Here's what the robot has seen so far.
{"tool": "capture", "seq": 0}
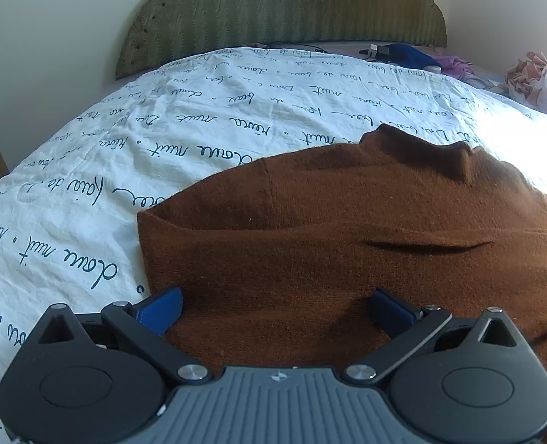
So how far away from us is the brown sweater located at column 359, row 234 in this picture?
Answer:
16.8 centimetres
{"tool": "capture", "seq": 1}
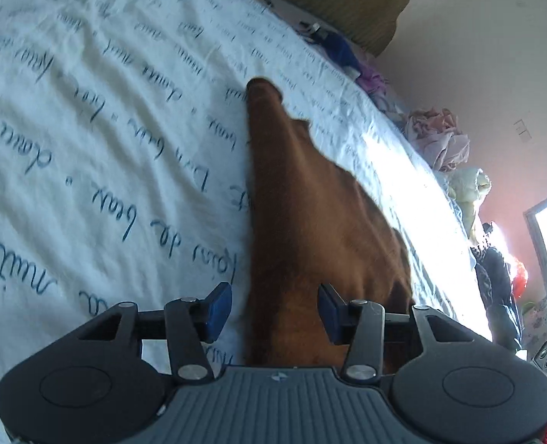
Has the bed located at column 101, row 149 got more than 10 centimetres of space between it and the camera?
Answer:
Yes
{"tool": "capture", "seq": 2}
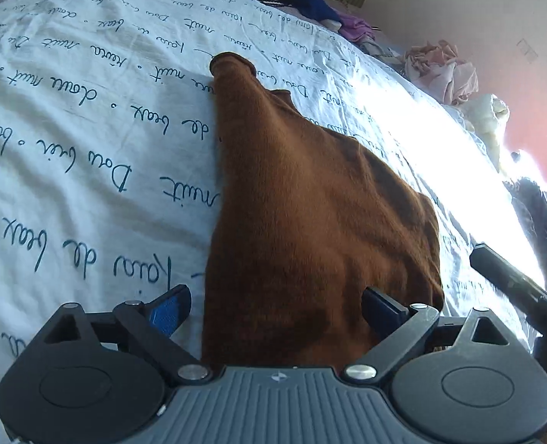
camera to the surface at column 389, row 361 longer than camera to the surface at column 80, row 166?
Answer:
No
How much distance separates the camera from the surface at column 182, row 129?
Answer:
22.1 centimetres
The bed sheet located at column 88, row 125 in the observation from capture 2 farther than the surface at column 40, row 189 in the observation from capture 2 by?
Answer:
3.8 centimetres
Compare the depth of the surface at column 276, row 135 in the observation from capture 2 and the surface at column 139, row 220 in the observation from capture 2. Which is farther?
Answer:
The surface at column 276, row 135 in the observation from capture 2
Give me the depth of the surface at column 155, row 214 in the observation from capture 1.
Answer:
18.1 centimetres
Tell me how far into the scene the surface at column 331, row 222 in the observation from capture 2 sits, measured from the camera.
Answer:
18.3 centimetres
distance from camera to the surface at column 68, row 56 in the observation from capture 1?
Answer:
15.8 centimetres
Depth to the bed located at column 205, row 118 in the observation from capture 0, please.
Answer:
28.3 centimetres
